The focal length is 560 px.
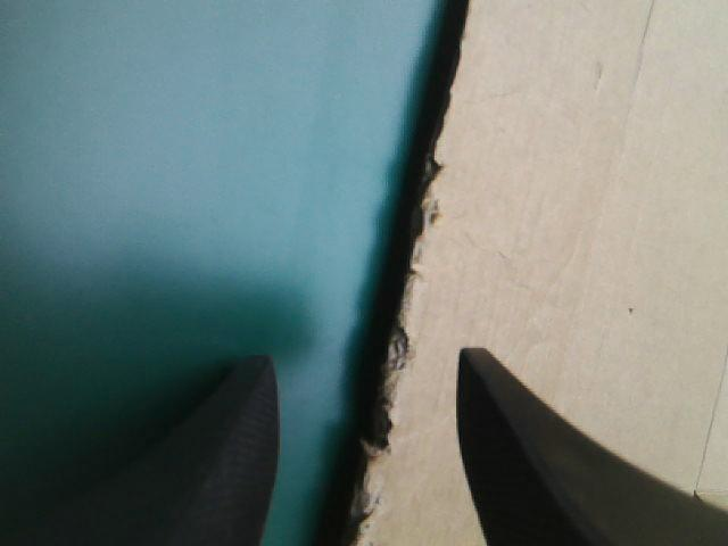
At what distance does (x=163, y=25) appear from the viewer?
9.9 cm

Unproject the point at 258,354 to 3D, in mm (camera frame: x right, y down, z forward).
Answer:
(-22, 23, 120)

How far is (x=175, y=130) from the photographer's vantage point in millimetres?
102

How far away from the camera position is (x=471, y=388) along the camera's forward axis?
10.4cm

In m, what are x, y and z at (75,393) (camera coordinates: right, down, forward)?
(-0.049, 0.026, 0.098)

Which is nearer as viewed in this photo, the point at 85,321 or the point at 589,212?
the point at 85,321

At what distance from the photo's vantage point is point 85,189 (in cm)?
9.5

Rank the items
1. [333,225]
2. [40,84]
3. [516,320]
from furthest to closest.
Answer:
[516,320] → [333,225] → [40,84]

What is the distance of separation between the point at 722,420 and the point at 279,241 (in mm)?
327

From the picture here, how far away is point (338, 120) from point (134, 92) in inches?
1.73

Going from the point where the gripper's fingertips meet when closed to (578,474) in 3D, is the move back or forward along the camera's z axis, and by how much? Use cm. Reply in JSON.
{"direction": "back", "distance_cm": 4.9}

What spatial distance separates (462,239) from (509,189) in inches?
0.96

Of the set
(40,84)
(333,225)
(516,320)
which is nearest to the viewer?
(40,84)

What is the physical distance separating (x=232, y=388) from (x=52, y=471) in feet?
0.11

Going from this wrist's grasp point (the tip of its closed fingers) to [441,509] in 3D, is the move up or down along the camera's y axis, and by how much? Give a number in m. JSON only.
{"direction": "down", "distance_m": 0.048}

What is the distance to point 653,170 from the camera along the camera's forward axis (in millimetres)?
230

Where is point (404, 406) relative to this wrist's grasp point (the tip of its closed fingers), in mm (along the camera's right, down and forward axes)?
(11, 12, 33)

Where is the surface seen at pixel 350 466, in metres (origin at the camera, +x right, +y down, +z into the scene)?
(-0.002, 0.057, 0.145)

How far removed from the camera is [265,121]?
11.3 cm

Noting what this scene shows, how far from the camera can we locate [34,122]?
8.9cm

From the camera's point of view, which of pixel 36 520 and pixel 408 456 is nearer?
pixel 36 520

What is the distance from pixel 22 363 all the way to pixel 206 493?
0.04 m

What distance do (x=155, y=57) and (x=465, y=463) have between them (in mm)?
95

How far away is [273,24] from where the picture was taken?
11.2 cm

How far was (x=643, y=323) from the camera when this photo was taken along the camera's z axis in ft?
0.81

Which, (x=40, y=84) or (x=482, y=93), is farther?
(x=482, y=93)

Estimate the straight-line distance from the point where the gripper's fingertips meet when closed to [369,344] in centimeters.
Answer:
2.3
